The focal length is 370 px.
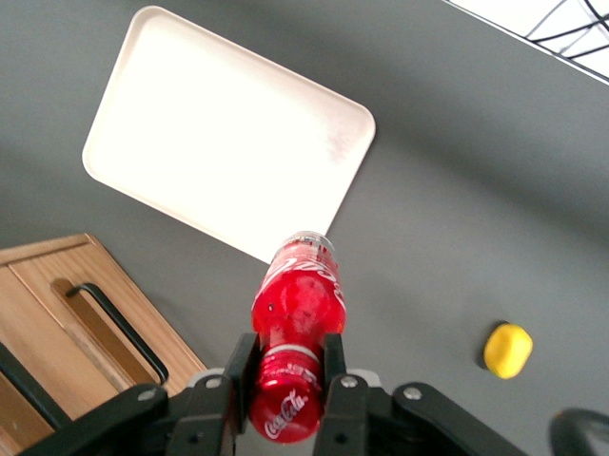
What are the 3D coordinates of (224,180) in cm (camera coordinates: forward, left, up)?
(55.2, 12.8, 7.1)

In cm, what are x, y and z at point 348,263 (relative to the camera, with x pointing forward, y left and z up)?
(56.4, -6.1, -5.4)

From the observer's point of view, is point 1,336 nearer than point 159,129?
Yes

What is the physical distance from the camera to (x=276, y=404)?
0.392 ft

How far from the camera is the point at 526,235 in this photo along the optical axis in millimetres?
546

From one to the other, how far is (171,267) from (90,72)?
1.033ft

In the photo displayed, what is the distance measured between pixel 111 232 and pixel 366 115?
43.0 cm

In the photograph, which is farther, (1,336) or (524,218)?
(524,218)

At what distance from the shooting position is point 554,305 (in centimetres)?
55.9

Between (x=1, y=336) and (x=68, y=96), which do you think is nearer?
(x=1, y=336)

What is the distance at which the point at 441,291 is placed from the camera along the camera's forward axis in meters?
0.563

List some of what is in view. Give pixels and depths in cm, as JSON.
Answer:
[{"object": "coke bottle", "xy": [296, 323], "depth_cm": 15.4}]

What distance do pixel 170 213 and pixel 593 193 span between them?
63.2cm

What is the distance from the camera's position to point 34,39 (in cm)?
53.6

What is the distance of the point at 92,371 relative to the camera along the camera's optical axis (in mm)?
402

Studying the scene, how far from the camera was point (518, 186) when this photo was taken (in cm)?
53.7

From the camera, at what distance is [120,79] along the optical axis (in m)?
0.538

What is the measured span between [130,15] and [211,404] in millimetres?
601
